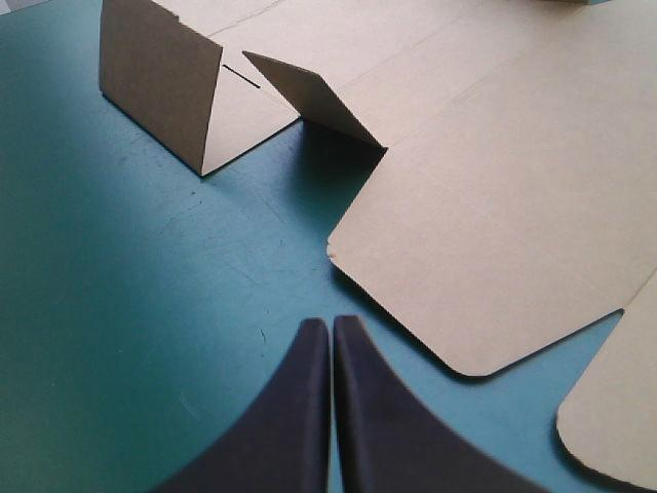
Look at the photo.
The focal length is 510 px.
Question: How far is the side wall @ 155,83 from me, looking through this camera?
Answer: 42 centimetres

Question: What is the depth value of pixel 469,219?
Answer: 34 centimetres

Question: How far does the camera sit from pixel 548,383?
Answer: 26 centimetres

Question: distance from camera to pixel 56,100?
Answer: 48 centimetres

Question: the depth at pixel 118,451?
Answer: 26 centimetres

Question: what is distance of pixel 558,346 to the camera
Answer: 28 centimetres

